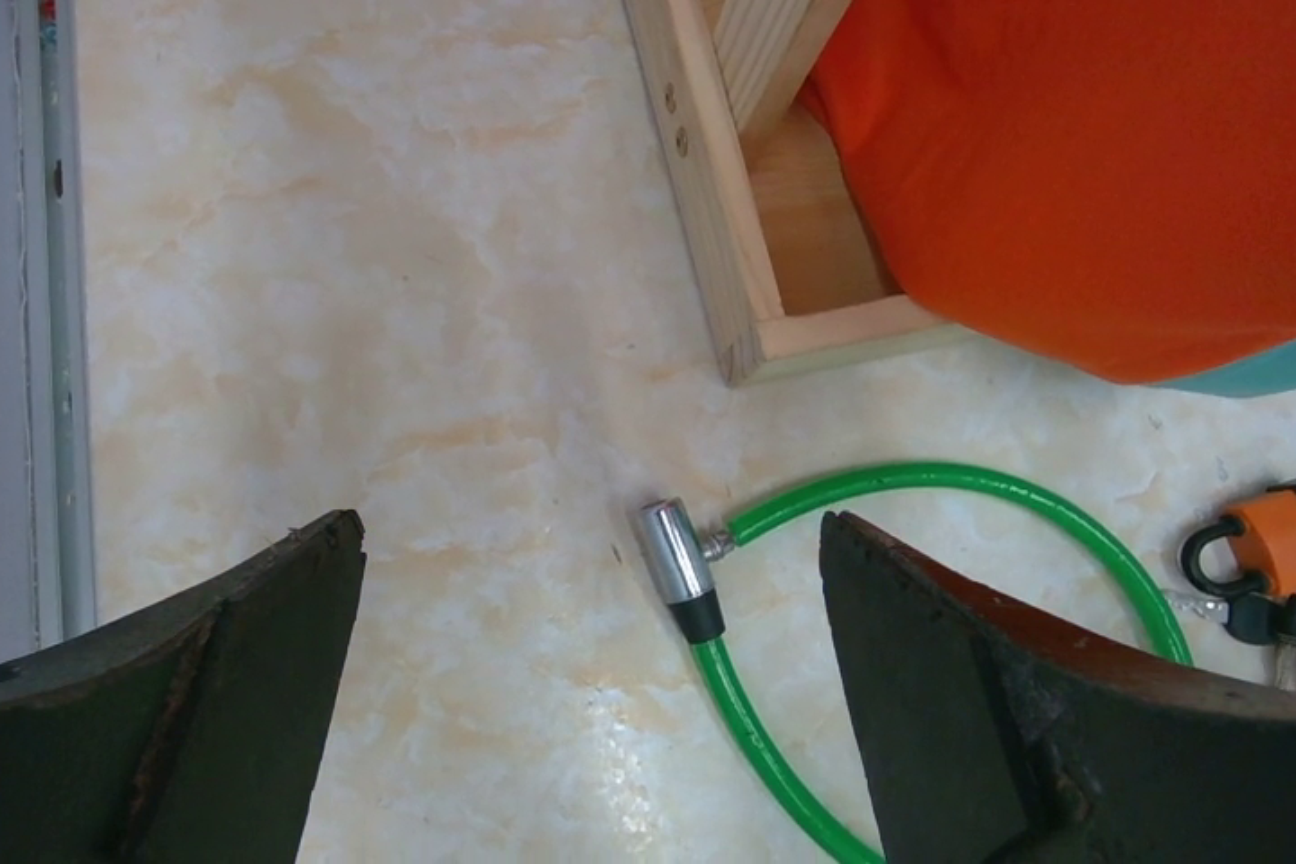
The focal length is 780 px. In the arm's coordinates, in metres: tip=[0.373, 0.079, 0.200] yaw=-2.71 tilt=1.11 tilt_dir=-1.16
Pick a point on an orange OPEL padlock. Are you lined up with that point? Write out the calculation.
Orange OPEL padlock: at (1280, 530)
Where the gripper would land if lowered vertically: (573, 581)
Offset right in the image ≈ 0.310 m
Offset up in the image ≈ 0.022 m
Image right, in the arm's axes = (cos(yaw), sin(yaw)) = (cos(-2.71), sin(-2.71)) = (-0.908, -0.418)
Image up, in the arm's axes = (-sin(yaw), cos(yaw)) = (0.418, -0.908)
Move = offset right × image right + offset up × image up = 0.310 × (-0.908, -0.418) + 0.022 × (0.418, -0.908) = (-0.272, -0.150) m
Target = tip + move = (0.373, 0.079) + (-0.272, -0.150) = (0.101, -0.071) m
Length of the move = √((-0.272)² + (-0.150)²) = 0.311 m
Lined up (within 0.02 m)? 0.311 ≥ 0.02, so no
